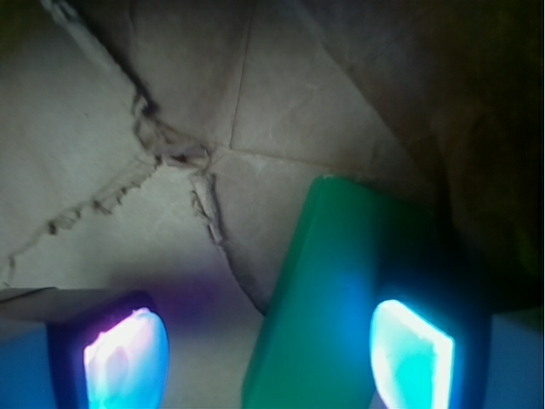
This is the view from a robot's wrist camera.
Say the depth of the green block located at (341,289). Use cm. Digits only.
Answer: 7.3
If I'm looking through this camera, how far away is the spot at (141,76), in cm? Digits only.
Answer: 8.0
The spot at (193,346) is how far from the camera, in cm? Digits only.
Answer: 8.8
How far from the green block located at (341,289) is the spot at (93,25), in cm? Digits only.
Answer: 10.4
Compute the depth of the spot at (193,353) in camera coordinates. Use cm. Digits only.
Answer: 8.9
What's the distance from my viewpoint to the spot at (318,42), in cm? Digits only.
Answer: 8.0
need distance the spot at (193,346) to the spot at (141,76)
Use cm. Digits only.
Answer: 8.4
How far is the spot at (54,173) from where the picture was taken, in cm? Digits only.
Answer: 8.3
